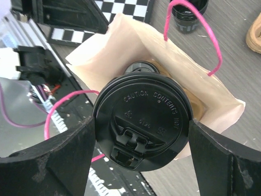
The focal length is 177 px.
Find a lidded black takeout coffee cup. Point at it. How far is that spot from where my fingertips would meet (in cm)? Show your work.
Where the fingertips would meet: at (142, 121), depth: about 14.9 cm
Lidded black takeout coffee cup: at (142, 118), depth: about 14.2 cm
Ahead = object depth - fingertip depth = 14.2 - 14.9 = -0.7 cm
Right of the fingertips: about 0.0 cm
Down from the fingertips: about -0.3 cm
Distance = sqrt(ahead^2 + right^2 + down^2) = sqrt((-0.7)^2 + 0.0^2 + (-0.3)^2) = 0.8 cm
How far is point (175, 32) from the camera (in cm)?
51.7
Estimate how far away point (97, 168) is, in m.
0.502
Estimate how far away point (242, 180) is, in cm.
6.4
